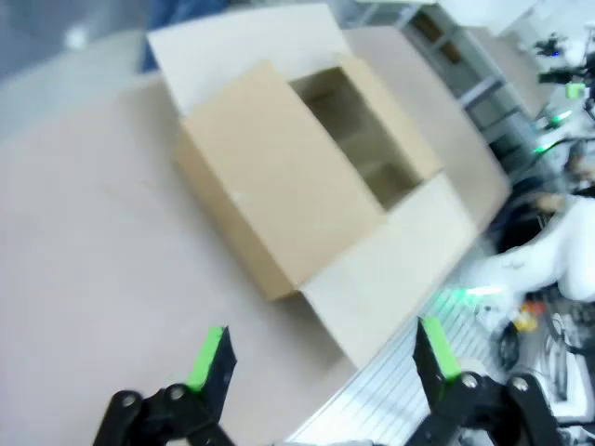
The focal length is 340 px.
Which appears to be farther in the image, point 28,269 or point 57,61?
point 57,61

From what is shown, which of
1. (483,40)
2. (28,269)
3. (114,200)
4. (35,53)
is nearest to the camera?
(28,269)

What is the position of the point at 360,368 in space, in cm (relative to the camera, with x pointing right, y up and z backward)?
(7.7, -17.3, -38.9)

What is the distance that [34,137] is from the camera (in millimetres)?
384

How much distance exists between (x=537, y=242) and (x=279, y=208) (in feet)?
2.222

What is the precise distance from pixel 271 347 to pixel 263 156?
0.253 meters

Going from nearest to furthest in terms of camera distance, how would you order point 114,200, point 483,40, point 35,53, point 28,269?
point 28,269, point 114,200, point 35,53, point 483,40

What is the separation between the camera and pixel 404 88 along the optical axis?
765 millimetres

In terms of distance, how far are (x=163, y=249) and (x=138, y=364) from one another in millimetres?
154

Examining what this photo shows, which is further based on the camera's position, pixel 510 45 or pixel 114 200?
pixel 510 45

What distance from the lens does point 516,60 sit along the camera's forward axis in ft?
5.312

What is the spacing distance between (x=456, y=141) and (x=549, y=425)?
0.855m

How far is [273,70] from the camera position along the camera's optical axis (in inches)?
14.41

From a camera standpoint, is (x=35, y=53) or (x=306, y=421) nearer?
(x=306, y=421)

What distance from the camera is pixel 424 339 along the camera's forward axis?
119 millimetres

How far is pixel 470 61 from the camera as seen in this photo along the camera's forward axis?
2749mm

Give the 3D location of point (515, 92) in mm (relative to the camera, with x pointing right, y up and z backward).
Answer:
(1124, 700, -1392)

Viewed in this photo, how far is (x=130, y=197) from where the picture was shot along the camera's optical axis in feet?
1.391

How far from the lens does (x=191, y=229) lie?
0.448 meters

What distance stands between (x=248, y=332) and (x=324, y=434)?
0.304 m

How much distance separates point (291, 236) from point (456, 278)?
2.049ft

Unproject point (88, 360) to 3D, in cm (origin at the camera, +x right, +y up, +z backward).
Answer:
(-25.3, -16.0, -33.4)

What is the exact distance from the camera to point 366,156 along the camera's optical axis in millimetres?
623
